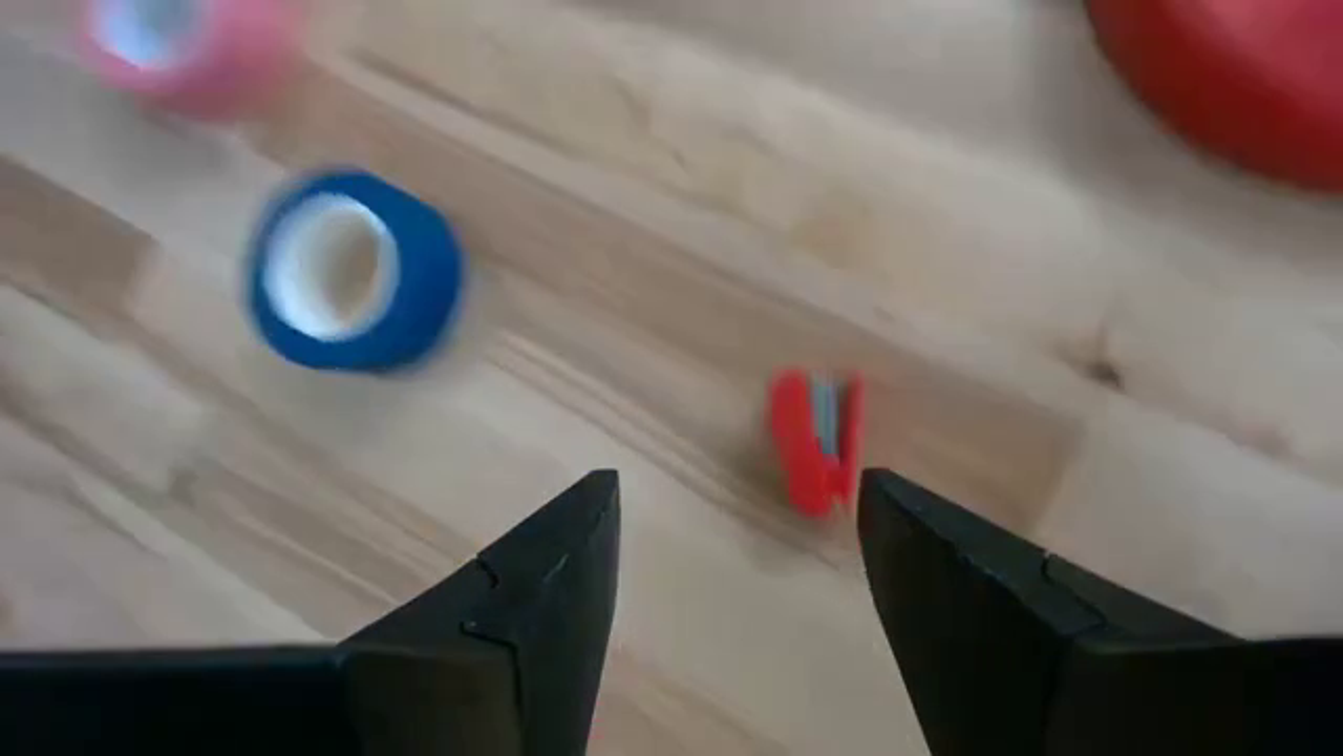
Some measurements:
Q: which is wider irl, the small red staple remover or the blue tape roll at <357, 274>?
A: the blue tape roll
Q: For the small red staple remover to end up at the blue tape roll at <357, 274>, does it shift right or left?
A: left
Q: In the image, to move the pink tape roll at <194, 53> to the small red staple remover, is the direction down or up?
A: down
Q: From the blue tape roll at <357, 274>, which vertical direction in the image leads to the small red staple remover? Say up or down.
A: down
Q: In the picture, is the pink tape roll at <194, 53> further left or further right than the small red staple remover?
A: left
